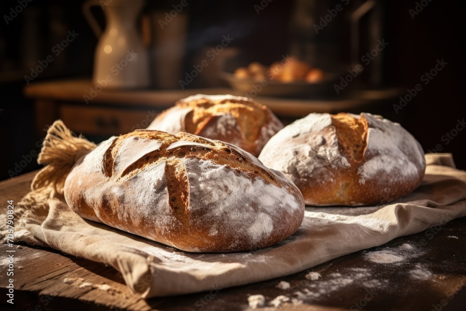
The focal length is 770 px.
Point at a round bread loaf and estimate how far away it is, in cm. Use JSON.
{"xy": [185, 191], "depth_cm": 80.5}
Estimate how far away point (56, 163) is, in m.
0.954
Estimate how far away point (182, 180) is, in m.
0.810
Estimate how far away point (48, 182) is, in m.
0.956
